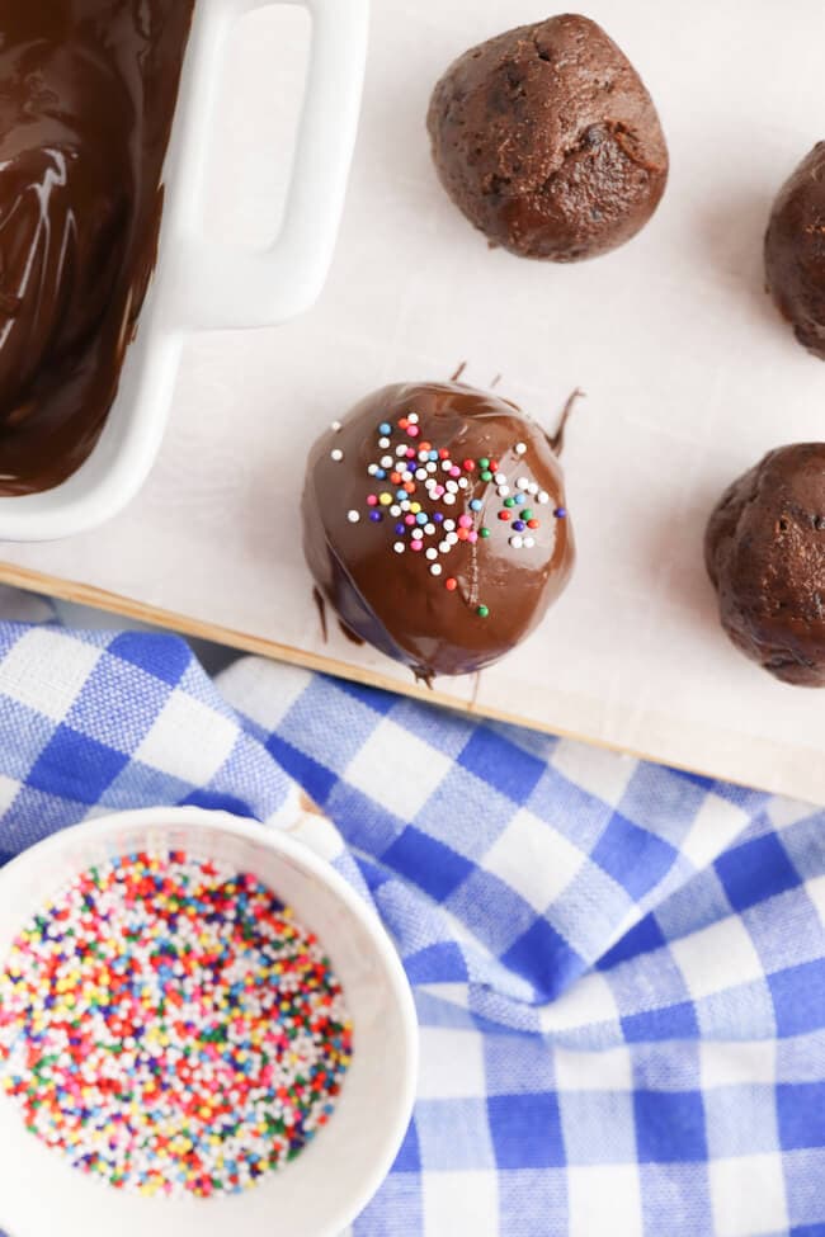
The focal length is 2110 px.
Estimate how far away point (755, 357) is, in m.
0.29
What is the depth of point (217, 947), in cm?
29.5
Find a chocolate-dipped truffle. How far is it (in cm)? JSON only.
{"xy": [438, 524], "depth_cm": 26.9}
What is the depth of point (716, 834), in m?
0.30
